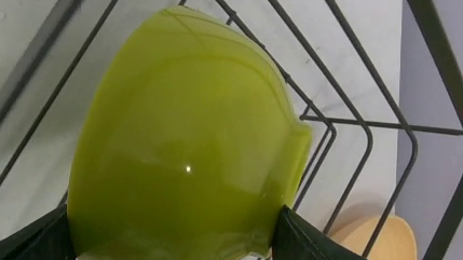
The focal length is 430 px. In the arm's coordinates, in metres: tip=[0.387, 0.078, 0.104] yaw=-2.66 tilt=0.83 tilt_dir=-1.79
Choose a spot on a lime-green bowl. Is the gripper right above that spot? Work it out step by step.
Lime-green bowl: pixel (193, 147)
Going straight down, the gripper lands at: (173, 216)
Error right in the image ≈ -0.007 m (measured in the arm's xy plane; from this camera angle, the point appears right of the landing spot)
Error up in the image ≈ 0.030 m
Image right, in the arm's axes = (cos(yaw), sin(yaw)) = (cos(-2.66), sin(-2.66)) = (-0.886, -0.463)
Image up, in the arm's axes = (-sin(yaw), cos(yaw)) = (0.463, -0.886)
Move = error right · image right + error up · image up = -0.007 · (-0.886, -0.463) + 0.030 · (0.463, -0.886) = (0.020, -0.023) m
Target = tip + move = (0.387, 0.078) + (0.020, -0.023) = (0.407, 0.055) m
Length of the move = √(0.020² + (-0.023)²) = 0.030 m
Lined up (within 0.02 m)? 0.030 ≥ 0.02, so no
